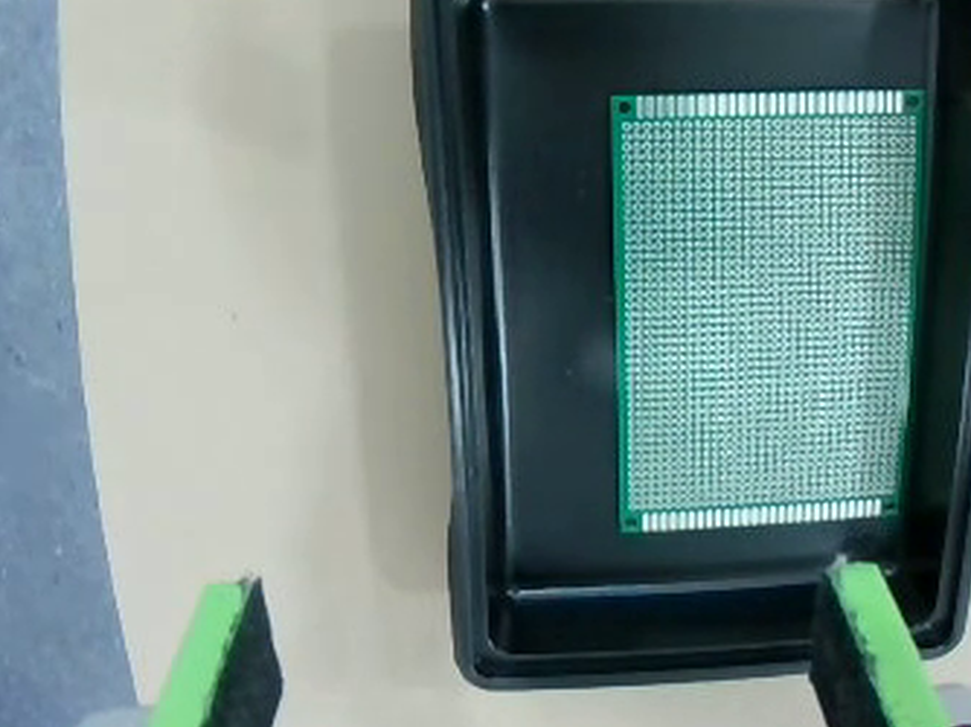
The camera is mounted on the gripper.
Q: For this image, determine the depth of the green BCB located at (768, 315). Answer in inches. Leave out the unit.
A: 10.4
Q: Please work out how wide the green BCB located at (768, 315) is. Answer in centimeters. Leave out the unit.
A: 7.9
